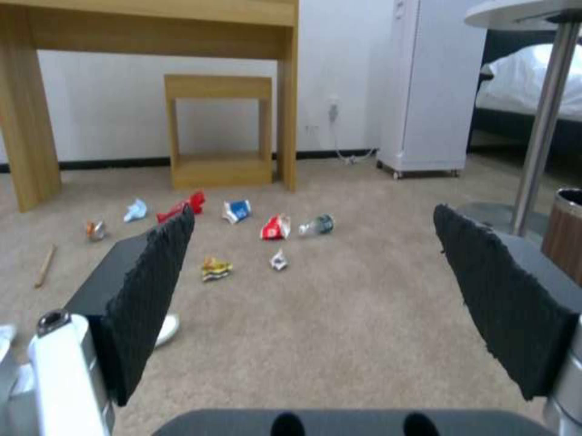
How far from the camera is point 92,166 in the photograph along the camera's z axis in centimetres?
193.4

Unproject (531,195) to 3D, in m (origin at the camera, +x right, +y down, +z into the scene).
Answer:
(1.002, -0.064, 1.205)

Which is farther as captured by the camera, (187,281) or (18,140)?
(18,140)

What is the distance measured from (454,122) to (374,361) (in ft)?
5.45

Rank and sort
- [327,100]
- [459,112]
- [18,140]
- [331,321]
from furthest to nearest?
[327,100], [459,112], [18,140], [331,321]

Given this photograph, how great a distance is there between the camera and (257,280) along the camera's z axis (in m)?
0.98

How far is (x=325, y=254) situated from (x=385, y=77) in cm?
166.6

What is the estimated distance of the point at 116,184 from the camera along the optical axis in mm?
1709

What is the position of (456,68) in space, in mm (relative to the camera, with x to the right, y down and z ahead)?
(1039, -697, 1821)

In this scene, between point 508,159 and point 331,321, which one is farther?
point 508,159

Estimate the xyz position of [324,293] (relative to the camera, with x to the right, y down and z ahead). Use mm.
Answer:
(101, 188, 929)

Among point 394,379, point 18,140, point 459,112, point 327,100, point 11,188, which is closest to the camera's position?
point 394,379

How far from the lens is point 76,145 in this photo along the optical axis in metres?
1.89

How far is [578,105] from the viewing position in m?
1.98

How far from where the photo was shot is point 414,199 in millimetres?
1659

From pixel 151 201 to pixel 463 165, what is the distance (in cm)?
202.1

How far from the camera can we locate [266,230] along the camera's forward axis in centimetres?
121.6

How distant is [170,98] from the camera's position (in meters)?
1.55

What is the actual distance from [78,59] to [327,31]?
5.443 feet

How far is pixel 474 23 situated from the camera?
1.29m

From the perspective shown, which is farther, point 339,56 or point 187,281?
point 339,56

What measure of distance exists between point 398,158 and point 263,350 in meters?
1.53

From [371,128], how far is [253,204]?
135.8cm
